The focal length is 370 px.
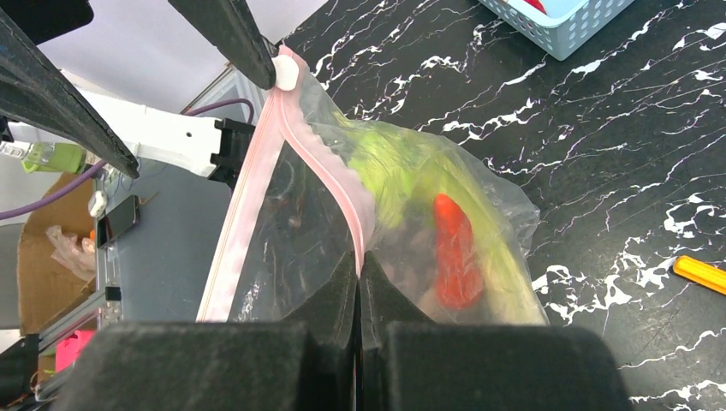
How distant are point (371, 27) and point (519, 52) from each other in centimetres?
24.2

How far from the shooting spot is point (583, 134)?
1.310ft

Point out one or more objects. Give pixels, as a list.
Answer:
- red chili (454, 253)

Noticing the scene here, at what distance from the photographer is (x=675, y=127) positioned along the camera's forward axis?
1.182 ft

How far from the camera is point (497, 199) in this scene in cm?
42.3

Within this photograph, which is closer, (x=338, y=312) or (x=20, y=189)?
(x=338, y=312)

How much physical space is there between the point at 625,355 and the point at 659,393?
36 mm

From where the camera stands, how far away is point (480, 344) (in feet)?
0.109

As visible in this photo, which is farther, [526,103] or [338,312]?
[526,103]

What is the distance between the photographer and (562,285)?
0.376 meters

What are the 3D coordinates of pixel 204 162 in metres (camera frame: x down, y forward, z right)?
(-0.058, 0.455, -0.196)

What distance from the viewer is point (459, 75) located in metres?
0.490

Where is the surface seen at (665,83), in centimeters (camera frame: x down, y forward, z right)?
(-12.8, 37.3, 30.7)

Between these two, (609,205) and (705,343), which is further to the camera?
(609,205)

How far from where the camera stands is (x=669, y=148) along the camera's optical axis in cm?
35.8

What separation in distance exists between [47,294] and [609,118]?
4.940 feet

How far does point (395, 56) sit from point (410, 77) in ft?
0.158

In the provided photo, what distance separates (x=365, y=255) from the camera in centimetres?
13.1
